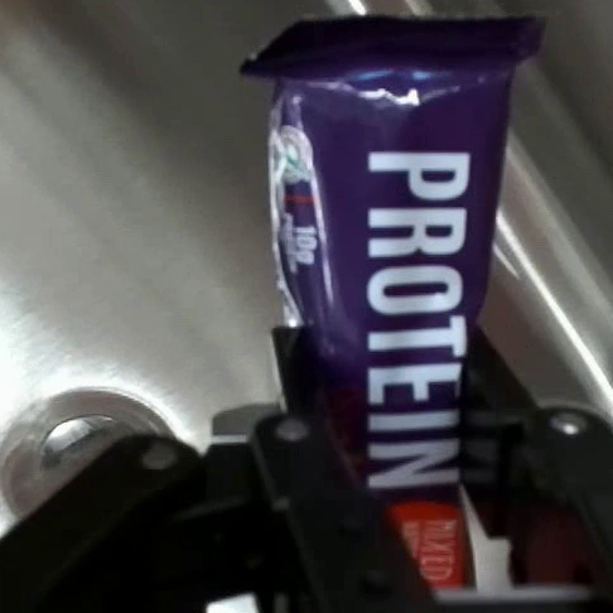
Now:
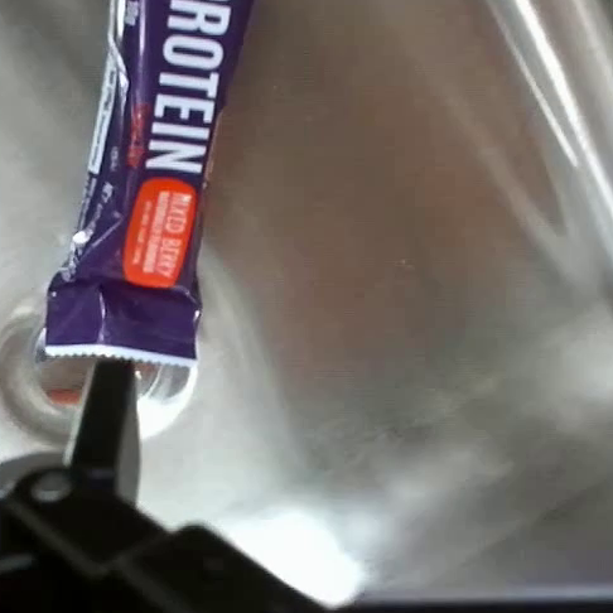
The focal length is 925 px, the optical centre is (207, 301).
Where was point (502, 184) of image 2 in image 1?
hidden
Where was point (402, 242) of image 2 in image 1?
hidden
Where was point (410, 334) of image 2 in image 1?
hidden
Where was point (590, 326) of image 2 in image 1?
hidden
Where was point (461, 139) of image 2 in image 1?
hidden
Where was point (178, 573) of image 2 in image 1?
on the gripper
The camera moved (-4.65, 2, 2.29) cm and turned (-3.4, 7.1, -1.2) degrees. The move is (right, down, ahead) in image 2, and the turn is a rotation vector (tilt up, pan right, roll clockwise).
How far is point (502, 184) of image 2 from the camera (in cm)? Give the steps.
In image 1: hidden, so can't triangulate
Estimated depth ≈ 27.3 cm
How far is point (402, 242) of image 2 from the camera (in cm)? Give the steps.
In image 1: hidden, so can't triangulate
Estimated depth ≈ 27.7 cm
